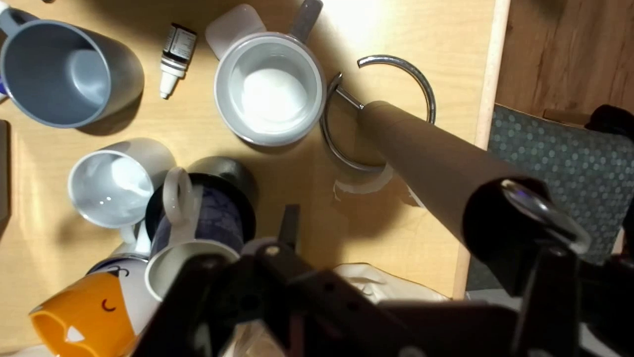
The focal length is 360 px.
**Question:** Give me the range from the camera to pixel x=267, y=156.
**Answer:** 43.2 centimeters.

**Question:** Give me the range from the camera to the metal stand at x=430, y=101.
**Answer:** 42.3 centimeters.

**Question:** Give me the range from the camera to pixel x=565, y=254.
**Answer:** 11.6 centimeters.

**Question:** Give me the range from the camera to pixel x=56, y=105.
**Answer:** 34.5 centimeters.

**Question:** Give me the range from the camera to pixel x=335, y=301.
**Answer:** 8.8 centimeters.

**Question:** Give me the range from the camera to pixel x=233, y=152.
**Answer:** 42.8 centimeters.

